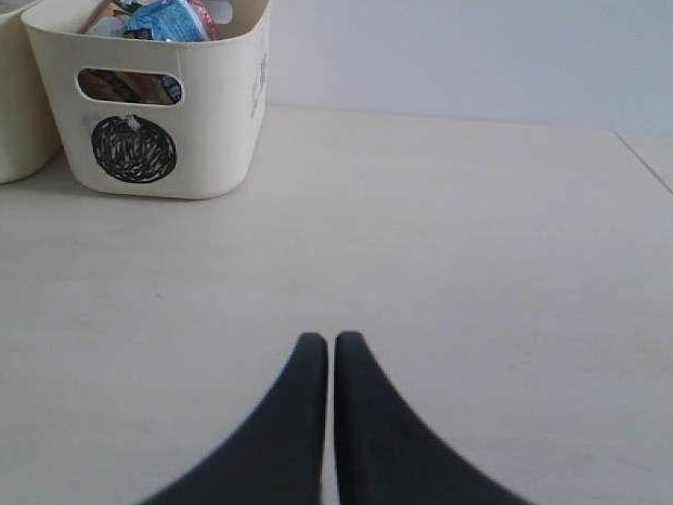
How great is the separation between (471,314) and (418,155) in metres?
0.24

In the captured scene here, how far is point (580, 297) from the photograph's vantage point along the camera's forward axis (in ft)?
1.34

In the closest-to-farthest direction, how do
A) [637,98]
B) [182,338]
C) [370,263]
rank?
1. [182,338]
2. [370,263]
3. [637,98]

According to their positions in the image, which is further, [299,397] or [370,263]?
[370,263]

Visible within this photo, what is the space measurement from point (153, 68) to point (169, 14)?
0.12 meters

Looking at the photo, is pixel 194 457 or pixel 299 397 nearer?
pixel 299 397

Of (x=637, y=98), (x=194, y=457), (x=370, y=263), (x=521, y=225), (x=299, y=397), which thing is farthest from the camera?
(x=637, y=98)

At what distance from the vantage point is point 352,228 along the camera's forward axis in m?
0.46

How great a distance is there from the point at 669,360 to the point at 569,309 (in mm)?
68

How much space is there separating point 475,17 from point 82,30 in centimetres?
40.1

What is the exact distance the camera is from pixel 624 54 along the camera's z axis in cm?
59.9

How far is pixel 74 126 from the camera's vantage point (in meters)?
0.43

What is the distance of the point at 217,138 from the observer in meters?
0.44

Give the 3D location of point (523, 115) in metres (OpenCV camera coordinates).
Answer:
(0.230, -0.169, 0.652)

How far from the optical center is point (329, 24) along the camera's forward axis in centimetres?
59.1

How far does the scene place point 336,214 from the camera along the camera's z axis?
1.564 ft

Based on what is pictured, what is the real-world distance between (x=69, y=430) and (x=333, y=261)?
8.24 inches

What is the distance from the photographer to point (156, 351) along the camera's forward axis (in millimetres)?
341

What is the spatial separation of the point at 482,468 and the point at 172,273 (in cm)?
24.7

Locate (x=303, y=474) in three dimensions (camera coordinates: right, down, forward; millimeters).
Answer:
(-4, 27, 67)

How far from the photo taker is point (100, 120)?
418 mm

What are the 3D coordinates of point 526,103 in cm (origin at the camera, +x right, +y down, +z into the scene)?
(22.9, -18.0, 64.1)
